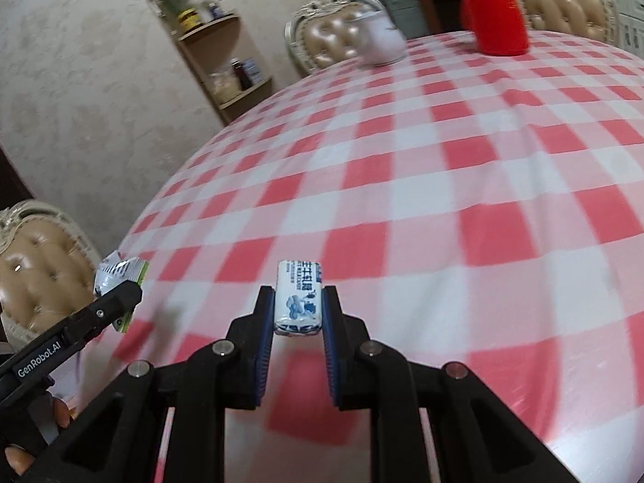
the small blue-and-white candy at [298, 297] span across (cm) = 1.9
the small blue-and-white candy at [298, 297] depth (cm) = 11.3
